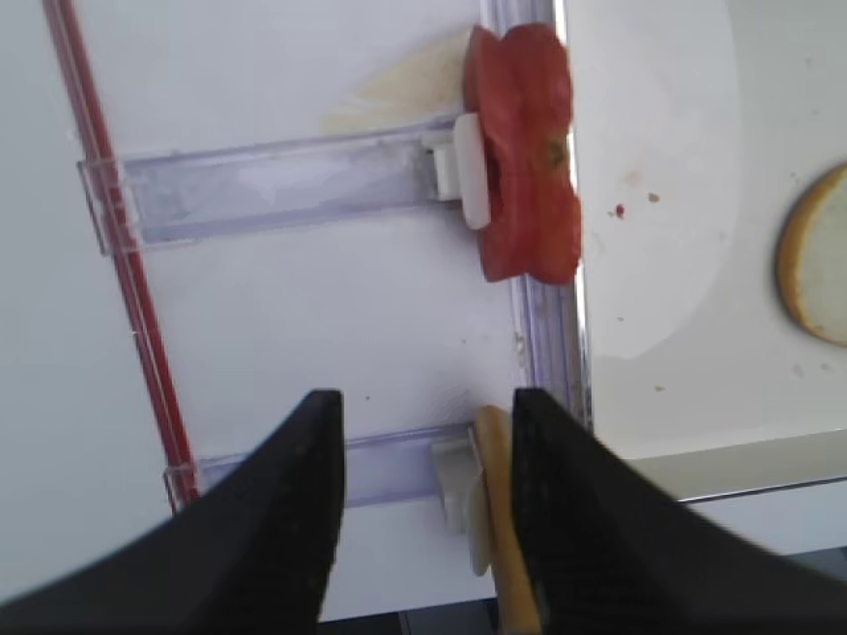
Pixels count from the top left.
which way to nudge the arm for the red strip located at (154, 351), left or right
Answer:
Left.
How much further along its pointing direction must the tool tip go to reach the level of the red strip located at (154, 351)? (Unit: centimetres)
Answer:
15 centimetres.
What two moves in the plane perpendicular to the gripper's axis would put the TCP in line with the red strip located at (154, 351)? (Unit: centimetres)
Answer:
Left by 12 centimetres; down by 6 centimetres.
